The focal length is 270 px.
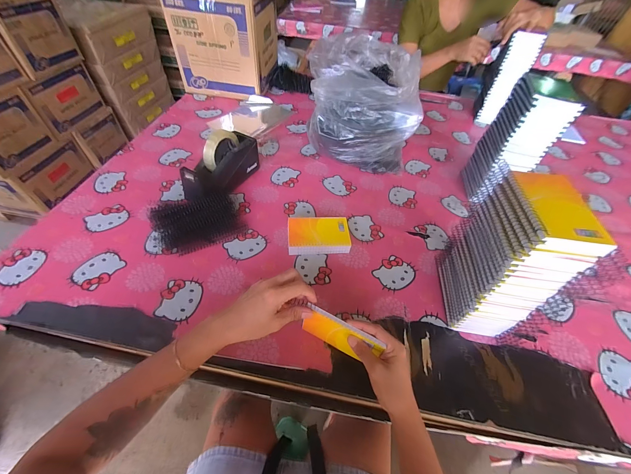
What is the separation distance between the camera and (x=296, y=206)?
2.192 ft

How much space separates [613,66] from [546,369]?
8.049 feet

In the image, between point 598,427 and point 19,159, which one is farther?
point 19,159

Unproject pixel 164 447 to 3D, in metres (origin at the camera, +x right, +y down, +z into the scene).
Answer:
(-0.595, 0.825, 1.058)

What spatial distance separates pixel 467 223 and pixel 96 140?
7.689 ft

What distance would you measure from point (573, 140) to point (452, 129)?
42.9 centimetres

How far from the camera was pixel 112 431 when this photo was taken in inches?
12.03

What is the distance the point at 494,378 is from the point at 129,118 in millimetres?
2671

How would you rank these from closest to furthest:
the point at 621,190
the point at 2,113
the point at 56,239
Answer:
1. the point at 56,239
2. the point at 621,190
3. the point at 2,113

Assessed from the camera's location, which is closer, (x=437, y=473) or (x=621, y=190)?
(x=437, y=473)

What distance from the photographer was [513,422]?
0.410 m

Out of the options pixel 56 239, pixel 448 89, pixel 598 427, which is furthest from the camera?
pixel 448 89

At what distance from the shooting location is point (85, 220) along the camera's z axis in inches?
23.28

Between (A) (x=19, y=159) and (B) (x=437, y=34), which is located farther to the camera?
(A) (x=19, y=159)

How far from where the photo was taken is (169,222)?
55.5cm

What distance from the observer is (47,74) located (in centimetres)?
151.4

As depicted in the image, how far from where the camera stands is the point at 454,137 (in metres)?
0.975

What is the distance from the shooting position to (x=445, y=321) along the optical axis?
1.638 ft

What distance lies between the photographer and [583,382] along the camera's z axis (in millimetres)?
453

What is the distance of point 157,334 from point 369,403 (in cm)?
35.7

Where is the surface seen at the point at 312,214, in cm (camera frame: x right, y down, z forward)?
(-0.6, -5.5, 65.7)

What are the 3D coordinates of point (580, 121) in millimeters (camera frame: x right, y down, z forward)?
(1105, -482, 1121)

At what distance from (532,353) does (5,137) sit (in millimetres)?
2227
